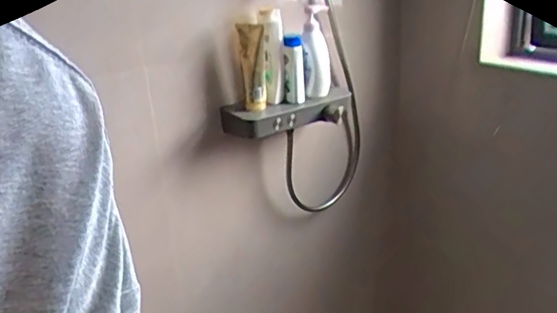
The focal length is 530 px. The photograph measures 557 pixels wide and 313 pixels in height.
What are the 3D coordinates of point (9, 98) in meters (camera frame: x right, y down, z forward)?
(-0.103, -0.022, 0.203)

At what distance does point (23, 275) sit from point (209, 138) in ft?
4.158

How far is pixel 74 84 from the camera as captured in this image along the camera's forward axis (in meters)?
0.229

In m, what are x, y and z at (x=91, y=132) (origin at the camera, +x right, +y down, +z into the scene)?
(-0.080, -0.010, 0.226)

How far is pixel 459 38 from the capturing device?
151.1 cm

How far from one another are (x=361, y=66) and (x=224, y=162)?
54.2 centimetres

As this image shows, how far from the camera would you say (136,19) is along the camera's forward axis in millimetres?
1199

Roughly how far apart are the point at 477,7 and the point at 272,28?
22.75 inches

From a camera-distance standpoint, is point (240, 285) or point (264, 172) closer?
point (264, 172)

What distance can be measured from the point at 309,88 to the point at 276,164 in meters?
0.235

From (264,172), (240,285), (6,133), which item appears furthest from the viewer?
(240,285)

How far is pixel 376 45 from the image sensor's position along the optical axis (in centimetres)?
163.0

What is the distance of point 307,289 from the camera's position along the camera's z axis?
183.3 cm

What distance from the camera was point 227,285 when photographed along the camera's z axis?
67.63 inches

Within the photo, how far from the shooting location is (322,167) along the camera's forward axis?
1411 mm

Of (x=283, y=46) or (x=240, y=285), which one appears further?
(x=240, y=285)

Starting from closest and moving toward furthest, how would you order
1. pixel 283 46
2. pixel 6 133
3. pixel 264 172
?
pixel 6 133 < pixel 283 46 < pixel 264 172

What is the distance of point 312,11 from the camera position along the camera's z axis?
121.7 centimetres

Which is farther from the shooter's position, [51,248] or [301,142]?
[301,142]

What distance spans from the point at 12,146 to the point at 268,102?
106.5 cm

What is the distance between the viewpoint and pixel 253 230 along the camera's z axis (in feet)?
5.088

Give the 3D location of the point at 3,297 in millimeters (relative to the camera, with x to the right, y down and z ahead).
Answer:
(-104, 53, 200)

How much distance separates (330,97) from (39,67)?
111.2cm
